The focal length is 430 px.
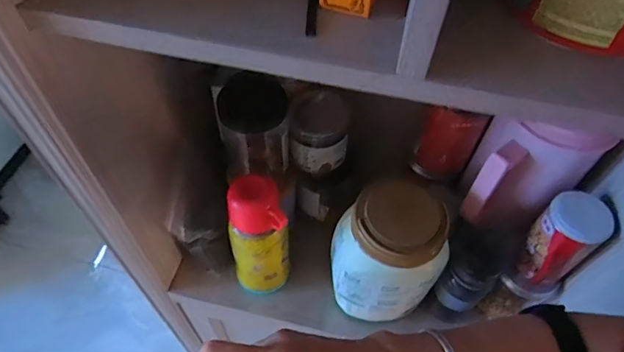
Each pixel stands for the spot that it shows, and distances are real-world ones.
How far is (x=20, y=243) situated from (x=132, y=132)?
1.43 metres

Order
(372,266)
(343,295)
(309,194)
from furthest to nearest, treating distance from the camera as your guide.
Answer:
(309,194)
(343,295)
(372,266)

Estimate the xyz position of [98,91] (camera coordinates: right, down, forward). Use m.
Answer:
(-0.196, -0.077, 0.394)

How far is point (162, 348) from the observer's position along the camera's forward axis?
135.1cm

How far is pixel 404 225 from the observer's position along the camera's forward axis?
481 mm

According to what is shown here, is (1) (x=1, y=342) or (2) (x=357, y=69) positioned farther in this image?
(1) (x=1, y=342)

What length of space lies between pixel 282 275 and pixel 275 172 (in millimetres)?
155

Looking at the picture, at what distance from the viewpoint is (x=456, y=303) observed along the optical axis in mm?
564

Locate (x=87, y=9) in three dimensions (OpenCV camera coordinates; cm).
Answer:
(-18.5, -13.7, 35.5)

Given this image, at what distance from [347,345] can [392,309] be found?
0.972 ft

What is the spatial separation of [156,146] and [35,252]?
1.38 metres

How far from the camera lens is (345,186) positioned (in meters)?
0.67

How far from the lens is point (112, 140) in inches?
17.06

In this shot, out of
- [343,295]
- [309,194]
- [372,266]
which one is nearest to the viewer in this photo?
[372,266]

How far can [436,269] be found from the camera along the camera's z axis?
0.52 meters

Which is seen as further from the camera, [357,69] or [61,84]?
[61,84]

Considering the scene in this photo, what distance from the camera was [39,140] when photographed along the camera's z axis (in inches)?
15.15

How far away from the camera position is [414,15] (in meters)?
0.23

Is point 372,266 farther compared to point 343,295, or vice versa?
point 343,295

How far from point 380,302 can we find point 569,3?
409 mm

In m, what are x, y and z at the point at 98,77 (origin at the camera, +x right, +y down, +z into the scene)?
(-0.194, -0.089, 0.392)

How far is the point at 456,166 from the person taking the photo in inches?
23.25

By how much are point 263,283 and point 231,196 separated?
0.582ft
